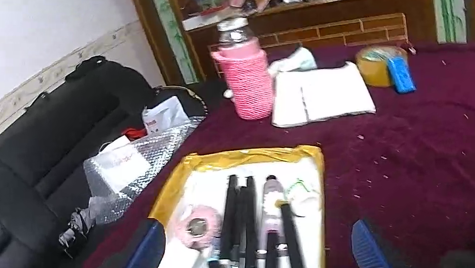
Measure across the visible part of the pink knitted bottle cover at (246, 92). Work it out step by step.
True size ~ 11.4 cm
Edge pixels: (239, 58), (253, 119)
Size in pixels = sqrt((253 - 239)**2 + (119 - 58)**2) = 63 px
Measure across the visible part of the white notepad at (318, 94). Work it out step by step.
True size ~ 17.6 cm
Edge pixels: (274, 101), (366, 87)
Size in pixels = sqrt((366 - 274)**2 + (101 - 87)**2) = 93 px
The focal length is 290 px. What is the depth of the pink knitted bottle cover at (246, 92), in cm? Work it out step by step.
Depth = focal length * true size / size in pixels = 290 * 11.4 / 63 = 52.5 cm
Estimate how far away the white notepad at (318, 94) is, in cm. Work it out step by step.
Depth = focal length * true size / size in pixels = 290 * 17.6 / 93 = 54.9 cm
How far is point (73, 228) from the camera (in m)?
0.88
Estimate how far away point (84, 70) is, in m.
1.25
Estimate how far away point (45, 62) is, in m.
1.14
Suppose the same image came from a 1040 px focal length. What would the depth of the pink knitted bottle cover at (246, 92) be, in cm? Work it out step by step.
Depth = focal length * true size / size in pixels = 1040 * 11.4 / 63 = 188.2 cm
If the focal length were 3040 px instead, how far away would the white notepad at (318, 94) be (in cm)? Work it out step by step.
Depth = focal length * true size / size in pixels = 3040 * 17.6 / 93 = 575.3 cm
